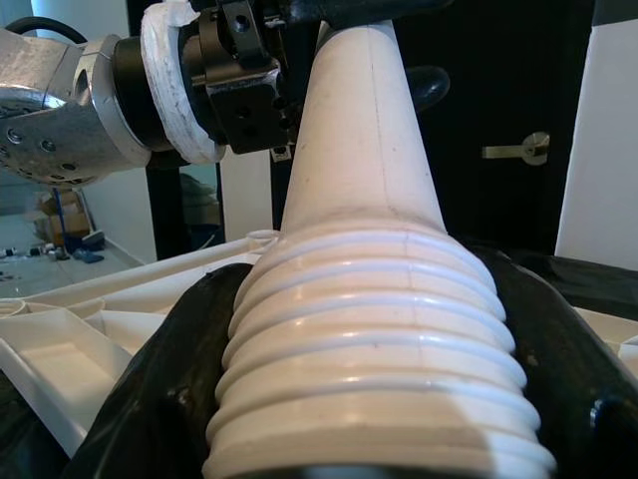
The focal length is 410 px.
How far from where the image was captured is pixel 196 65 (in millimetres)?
154

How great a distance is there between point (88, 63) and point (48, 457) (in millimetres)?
196

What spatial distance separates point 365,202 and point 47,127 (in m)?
0.157

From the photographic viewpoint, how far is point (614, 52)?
0.594 m

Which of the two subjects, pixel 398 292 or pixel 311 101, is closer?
pixel 398 292

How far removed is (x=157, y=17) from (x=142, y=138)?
0.158ft

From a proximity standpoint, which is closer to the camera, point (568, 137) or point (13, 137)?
point (13, 137)

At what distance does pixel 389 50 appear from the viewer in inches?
4.43

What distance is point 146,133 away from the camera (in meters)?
0.170

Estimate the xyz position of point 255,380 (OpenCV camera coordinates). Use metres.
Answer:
(-0.010, 0.022, 0.059)

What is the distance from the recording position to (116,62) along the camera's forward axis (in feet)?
0.522

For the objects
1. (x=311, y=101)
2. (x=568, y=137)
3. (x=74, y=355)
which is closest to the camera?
(x=311, y=101)

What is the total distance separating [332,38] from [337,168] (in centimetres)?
7.9

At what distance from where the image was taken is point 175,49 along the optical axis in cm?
15.1

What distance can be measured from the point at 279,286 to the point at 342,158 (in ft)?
0.090

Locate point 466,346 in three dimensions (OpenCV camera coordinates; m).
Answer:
(0.021, 0.016, 0.058)

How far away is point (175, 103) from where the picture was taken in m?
0.158

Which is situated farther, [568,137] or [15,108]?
[568,137]

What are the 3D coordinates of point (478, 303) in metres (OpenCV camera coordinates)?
(0.024, 0.011, 0.061)

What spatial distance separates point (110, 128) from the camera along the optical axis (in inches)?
6.43

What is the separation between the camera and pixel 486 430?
0.178 feet

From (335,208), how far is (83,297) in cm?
39.1

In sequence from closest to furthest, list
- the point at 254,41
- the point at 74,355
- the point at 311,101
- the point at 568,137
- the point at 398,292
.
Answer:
1. the point at 398,292
2. the point at 311,101
3. the point at 254,41
4. the point at 74,355
5. the point at 568,137
